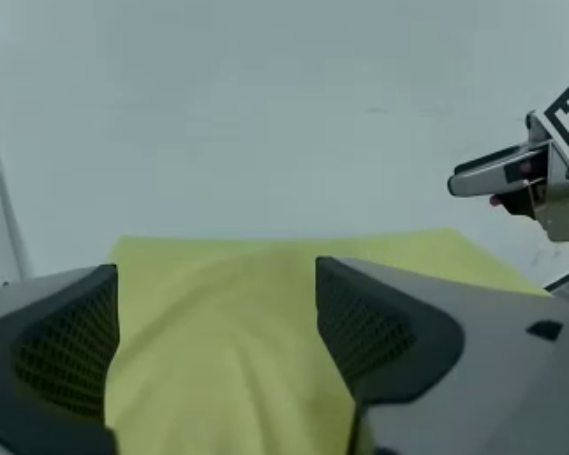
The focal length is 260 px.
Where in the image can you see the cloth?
(231, 417)

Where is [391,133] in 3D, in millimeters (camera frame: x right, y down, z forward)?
(343, -271, 794)

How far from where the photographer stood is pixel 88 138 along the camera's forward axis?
1.981 ft

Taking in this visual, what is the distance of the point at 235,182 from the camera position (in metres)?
0.758

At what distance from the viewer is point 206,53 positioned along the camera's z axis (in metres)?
0.573

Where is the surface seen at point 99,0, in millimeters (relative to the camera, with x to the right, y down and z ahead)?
(-487, -595, 424)

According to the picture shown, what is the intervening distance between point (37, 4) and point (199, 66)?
0.569 metres

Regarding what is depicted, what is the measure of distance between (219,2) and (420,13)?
2.060 ft

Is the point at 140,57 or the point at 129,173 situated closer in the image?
the point at 140,57

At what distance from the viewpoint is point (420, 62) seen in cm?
71.2

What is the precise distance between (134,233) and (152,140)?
315 millimetres

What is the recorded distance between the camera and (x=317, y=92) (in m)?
0.689

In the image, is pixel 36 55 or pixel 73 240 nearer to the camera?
pixel 36 55

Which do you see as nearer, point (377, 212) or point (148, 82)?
point (148, 82)

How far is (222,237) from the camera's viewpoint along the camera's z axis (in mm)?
830

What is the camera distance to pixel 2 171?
57.8 cm

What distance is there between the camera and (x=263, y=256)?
587 mm

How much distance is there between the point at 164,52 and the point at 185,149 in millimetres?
282
